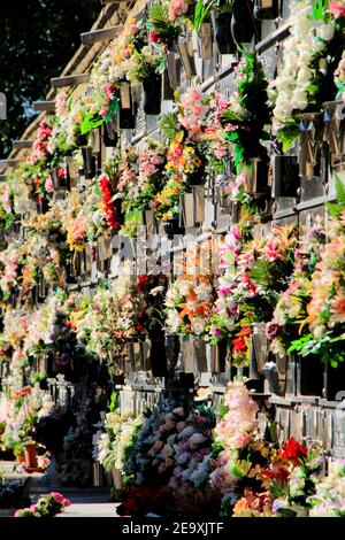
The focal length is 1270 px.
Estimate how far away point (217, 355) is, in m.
9.625
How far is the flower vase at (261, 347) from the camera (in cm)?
853.9
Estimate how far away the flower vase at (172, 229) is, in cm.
1104.7
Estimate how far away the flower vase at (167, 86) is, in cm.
1144.5
